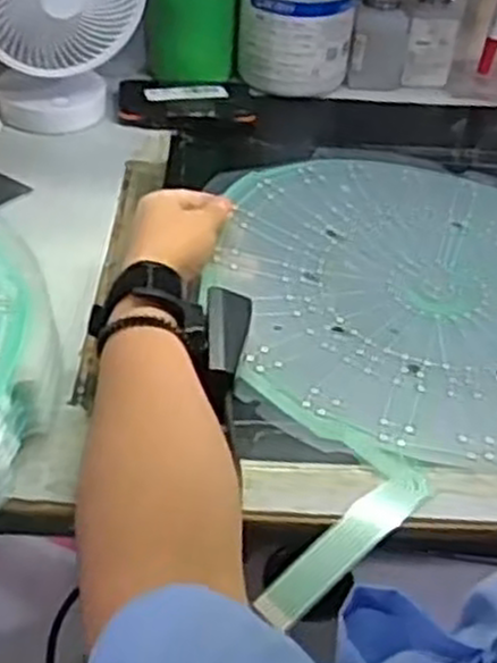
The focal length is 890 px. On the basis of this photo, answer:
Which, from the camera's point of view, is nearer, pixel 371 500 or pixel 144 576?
pixel 144 576

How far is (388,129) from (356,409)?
0.442m

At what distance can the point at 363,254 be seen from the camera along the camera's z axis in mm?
672

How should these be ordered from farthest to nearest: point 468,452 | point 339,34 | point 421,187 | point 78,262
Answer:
1. point 339,34
2. point 421,187
3. point 78,262
4. point 468,452

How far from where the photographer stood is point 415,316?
0.620 meters

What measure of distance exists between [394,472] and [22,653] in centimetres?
29.9

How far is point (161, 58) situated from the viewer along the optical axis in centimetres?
89.5

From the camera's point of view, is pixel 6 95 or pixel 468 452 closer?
pixel 468 452

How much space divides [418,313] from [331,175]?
17.6 cm

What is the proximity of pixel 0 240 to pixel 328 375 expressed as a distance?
22.9 cm

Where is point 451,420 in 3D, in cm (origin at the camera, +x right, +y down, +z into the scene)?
(12.3, 5.4, 54.0)

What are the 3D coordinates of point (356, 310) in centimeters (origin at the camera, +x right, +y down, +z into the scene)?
(7.6, -1.5, 62.0)

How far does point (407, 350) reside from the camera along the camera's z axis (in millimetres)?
591

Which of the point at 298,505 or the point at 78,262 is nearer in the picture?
the point at 298,505

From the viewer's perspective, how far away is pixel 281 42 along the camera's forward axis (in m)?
0.849

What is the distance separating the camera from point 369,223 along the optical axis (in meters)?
0.703

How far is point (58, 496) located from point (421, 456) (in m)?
0.206

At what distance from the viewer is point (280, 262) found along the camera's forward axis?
64.8 centimetres

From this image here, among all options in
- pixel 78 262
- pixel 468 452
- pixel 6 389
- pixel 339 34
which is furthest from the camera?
pixel 339 34

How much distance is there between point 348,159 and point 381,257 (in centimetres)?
12.9

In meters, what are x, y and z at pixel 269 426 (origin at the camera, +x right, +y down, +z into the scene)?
(0.013, 0.056, 0.530)

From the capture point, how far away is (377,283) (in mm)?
648

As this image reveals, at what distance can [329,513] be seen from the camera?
1.596ft
